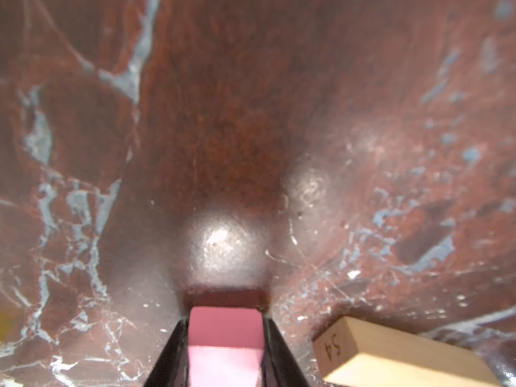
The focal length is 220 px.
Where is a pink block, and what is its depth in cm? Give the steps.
Location: (225, 330)
Edge pixels: (188, 353), (263, 353)
Size in the image = 263 - 188 = 75 px
Actual size ≈ 2.7 cm
Distance = focal length · actual size / size in the image = 220 · 2.7 / 75 = 7.9 cm
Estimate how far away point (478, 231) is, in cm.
7.4
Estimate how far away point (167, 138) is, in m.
0.060
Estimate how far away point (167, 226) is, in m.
0.075
